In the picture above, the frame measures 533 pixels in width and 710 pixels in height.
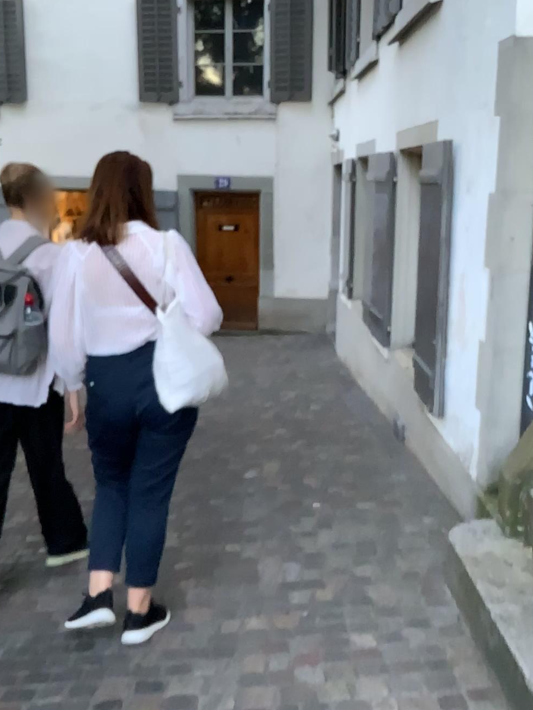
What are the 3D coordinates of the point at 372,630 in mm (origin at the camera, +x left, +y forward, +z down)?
(-370, 3077, 966)

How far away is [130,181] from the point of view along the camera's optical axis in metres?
2.78

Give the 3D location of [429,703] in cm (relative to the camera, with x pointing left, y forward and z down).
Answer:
(-48, 260, 103)

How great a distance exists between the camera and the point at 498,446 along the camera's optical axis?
12.7ft

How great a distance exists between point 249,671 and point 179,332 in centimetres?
112

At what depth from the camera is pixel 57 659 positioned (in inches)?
117

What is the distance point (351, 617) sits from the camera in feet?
10.4

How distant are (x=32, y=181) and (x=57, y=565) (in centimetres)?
163

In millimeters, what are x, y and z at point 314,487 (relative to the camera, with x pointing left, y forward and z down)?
(-265, 4802, 726)

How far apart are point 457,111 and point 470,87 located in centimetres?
23

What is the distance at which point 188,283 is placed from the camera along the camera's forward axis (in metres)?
2.84

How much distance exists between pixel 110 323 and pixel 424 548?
180 centimetres

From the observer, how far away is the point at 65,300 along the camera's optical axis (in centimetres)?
307

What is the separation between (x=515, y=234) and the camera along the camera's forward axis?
381 cm

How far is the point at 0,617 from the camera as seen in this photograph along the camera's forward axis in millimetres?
3326

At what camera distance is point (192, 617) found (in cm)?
324

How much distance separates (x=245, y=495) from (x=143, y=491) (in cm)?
174
